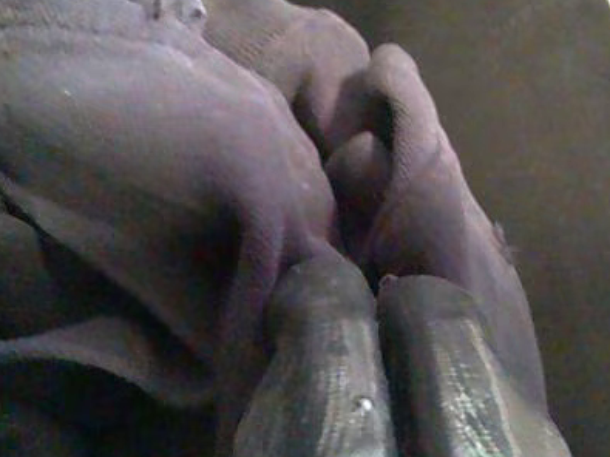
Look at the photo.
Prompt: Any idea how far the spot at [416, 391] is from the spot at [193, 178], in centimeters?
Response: 4.3cm

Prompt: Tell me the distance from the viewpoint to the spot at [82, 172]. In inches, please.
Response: 3.4in

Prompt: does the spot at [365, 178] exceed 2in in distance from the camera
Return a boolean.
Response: true

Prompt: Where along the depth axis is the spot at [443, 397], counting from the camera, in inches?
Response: 2.4in

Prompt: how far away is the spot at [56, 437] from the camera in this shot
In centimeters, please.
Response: 9.8cm

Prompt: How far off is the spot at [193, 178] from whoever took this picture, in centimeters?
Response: 8.6cm

